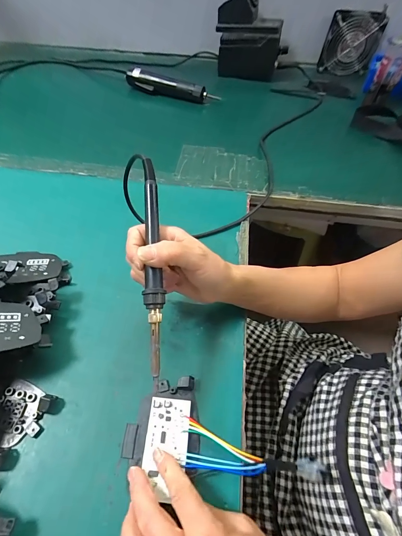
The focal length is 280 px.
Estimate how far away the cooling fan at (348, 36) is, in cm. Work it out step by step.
Endpoints: (317, 70), (386, 5)
Actual span ≈ 22.7 cm
Span in the image = √((386 - 317)² + (70 - 5)²) = 95 px
Depth = focal length × actual span / span in the image = 280 × 22.7 / 95 = 66.9 cm
